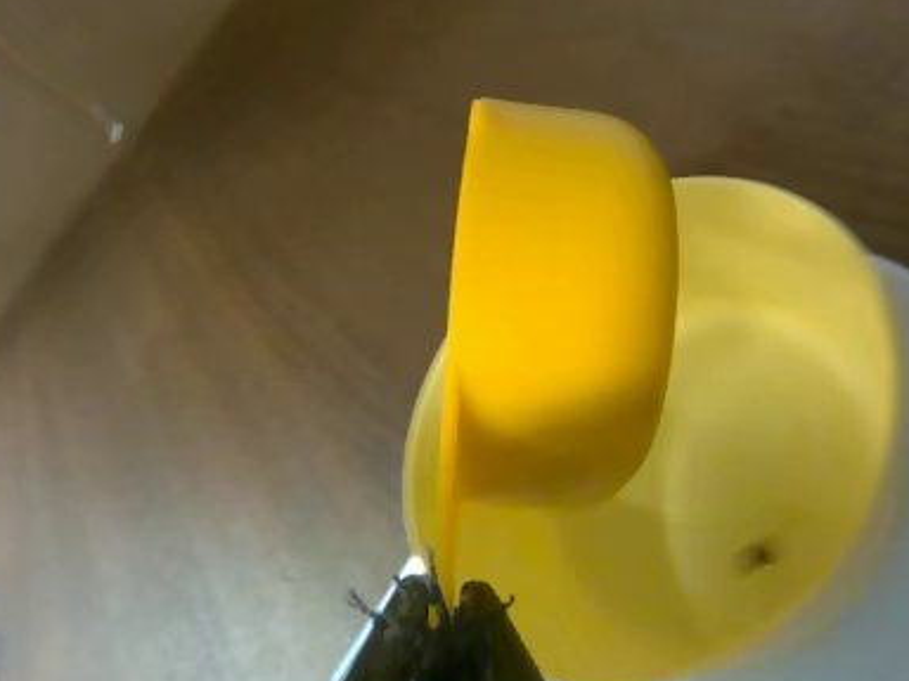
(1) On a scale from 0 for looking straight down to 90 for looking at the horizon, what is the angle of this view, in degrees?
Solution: 50 deg
